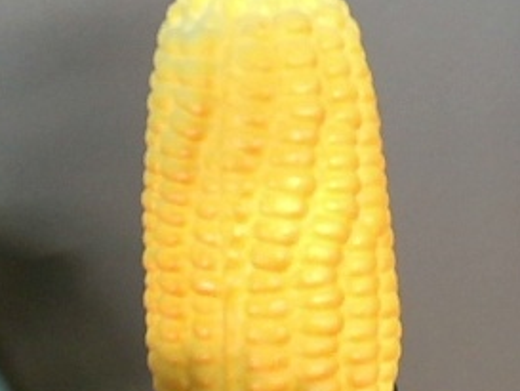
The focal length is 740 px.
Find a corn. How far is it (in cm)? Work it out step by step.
Position in the image: (267, 231)
Opposite edges: (143, 222), (388, 209)
Span in pixels = √((388 − 143)² + (222 − 209)²) = 245 px
Physical span ≈ 4.2 cm
Depth = focal length × physical span ÷ span in pixels = 740 × 4.2 ÷ 245 = 12.7 cm
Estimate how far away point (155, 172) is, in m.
0.125
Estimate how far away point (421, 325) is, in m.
0.406
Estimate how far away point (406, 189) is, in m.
0.384
